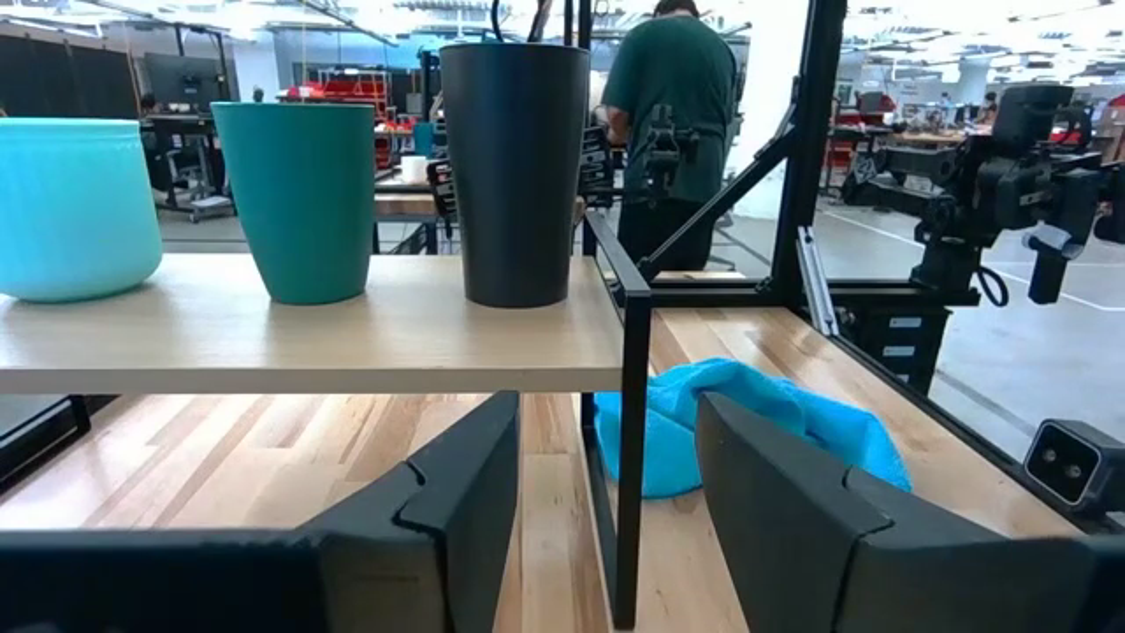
which is larger the green cup located at (299, 148) or the black cup located at (514, 85) black cup
narrower than 80 mm, the black cup located at (514, 85)? Yep.
How far back from the lens is the light turquoise mug located at (79, 231), in millimetres? Roughly is fine. Number only. 284
